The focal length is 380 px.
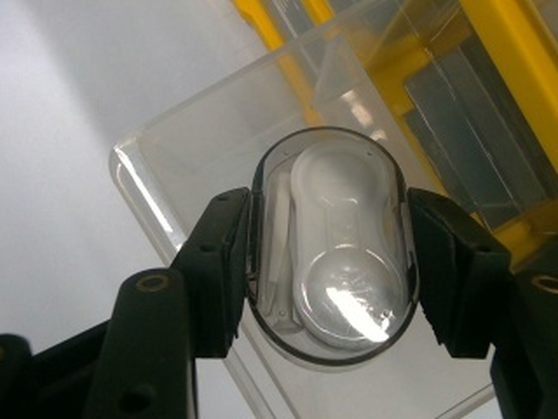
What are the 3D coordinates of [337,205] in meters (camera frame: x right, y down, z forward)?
(0.013, -0.001, 0.082)

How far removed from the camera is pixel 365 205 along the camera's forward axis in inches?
3.24

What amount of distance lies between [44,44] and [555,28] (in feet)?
1.097

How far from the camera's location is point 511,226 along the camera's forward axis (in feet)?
0.629

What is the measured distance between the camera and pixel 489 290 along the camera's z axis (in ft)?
0.221

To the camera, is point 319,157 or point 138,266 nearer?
point 319,157

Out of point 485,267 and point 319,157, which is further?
point 319,157

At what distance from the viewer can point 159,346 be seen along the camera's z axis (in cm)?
5.4

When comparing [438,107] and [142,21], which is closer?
[438,107]

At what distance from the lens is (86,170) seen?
29.6 cm

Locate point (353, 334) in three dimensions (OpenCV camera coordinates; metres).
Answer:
(0.014, 0.024, 0.071)

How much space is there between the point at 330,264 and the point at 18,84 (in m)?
0.320

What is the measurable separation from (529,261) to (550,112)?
0.102m

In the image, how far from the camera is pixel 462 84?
190 mm

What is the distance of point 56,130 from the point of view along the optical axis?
0.970ft

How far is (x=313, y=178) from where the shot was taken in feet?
0.278

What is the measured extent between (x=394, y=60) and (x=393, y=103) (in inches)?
0.86

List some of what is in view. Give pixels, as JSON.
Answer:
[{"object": "small clear oval case", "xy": [330, 254]}]
